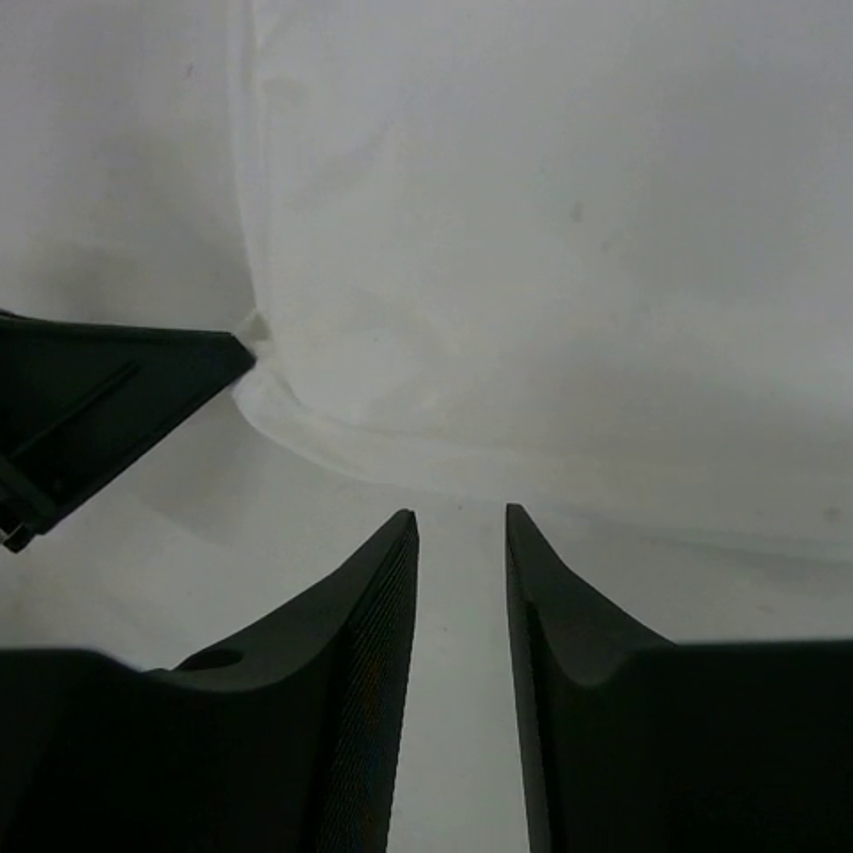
Which side would I find the white fabric at pixel <695, 265> on relative to my fingers, left or right?

right

From the fingertips, how far forward (along the gripper axis) is the white fabric at pixel <695, 265> (cm)?

6.8

